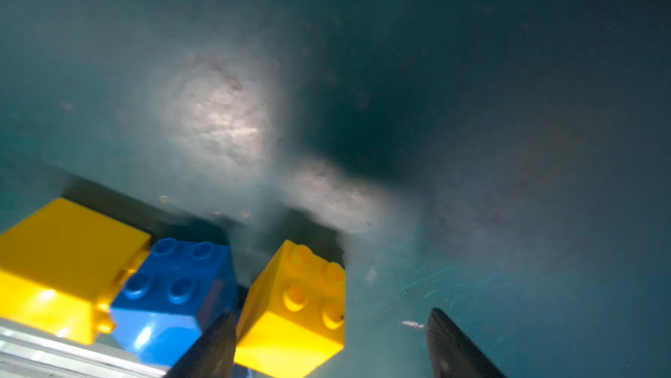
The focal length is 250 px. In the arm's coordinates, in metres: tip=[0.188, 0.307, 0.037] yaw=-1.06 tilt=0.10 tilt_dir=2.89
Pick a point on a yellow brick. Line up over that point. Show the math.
Yellow brick: pixel (295, 343)
Going straight down, the gripper lands at: (322, 327)
Offset right in the picture: about -0.009 m
Offset up in the picture: about 0.000 m
Picture right, in the arm's axes = (cos(yaw), sin(yaw)) = (cos(-1.06), sin(-1.06)) = (0.489, -0.872)
Picture up, in the arm's axes = (-sin(yaw), cos(yaw)) = (0.872, 0.489)
Move = offset right * picture right + offset up * picture up = -0.009 * (0.489, -0.872) + 0.000 * (0.872, 0.489) = (-0.004, 0.008) m
Target = tip + move = (0.188, 0.307) + (-0.004, 0.008) = (0.184, 0.315) m
Distance to move = sqrt((-0.004)^2 + 0.008^2) = 0.009 m
Lined up before moving (within 0.02 m)? 0.009 < 0.02, so yes
